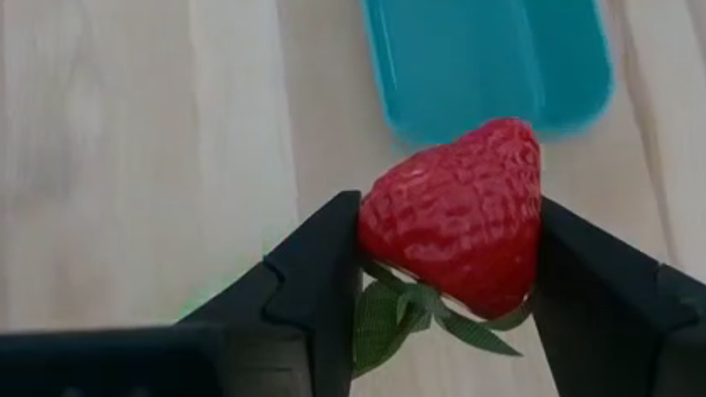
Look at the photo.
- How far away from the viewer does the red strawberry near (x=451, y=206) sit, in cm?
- I'd estimate 8.5 cm.
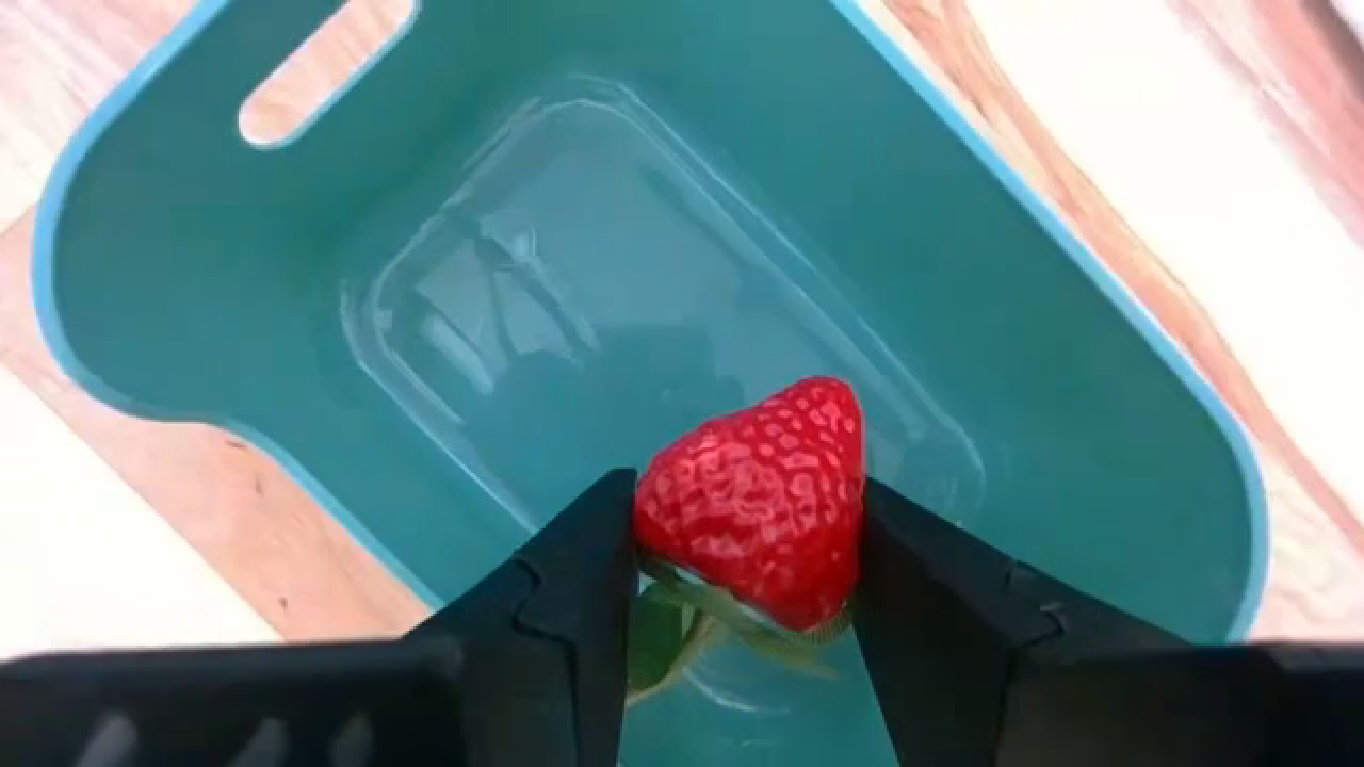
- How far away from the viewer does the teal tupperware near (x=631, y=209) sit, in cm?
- I'd estimate 14.6 cm.
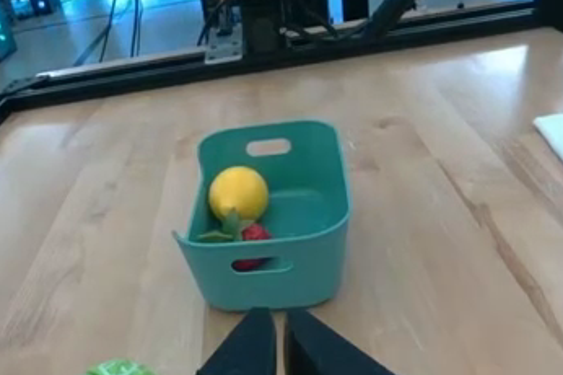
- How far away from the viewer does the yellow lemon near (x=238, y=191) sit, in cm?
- I'd estimate 37.5 cm.
